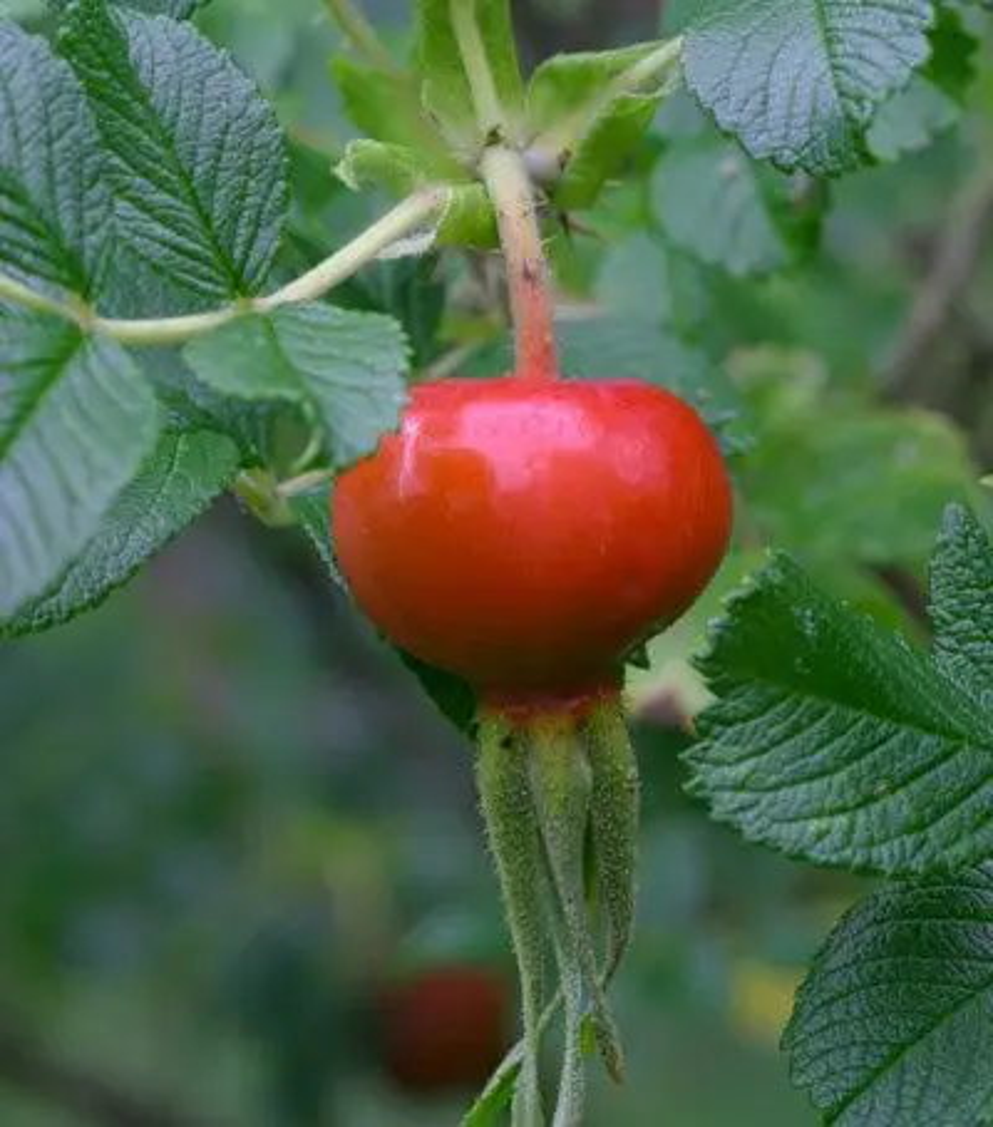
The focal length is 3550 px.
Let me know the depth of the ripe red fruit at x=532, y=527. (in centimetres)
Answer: 21.8 cm.
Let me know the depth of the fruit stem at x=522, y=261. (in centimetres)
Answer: 23.1 cm.
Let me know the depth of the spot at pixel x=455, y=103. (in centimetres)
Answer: 24.7 cm.
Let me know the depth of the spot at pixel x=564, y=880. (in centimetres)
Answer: 22.3 cm.
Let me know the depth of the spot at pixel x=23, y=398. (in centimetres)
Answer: 20.5 cm.
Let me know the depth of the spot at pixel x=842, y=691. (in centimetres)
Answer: 21.7 cm.
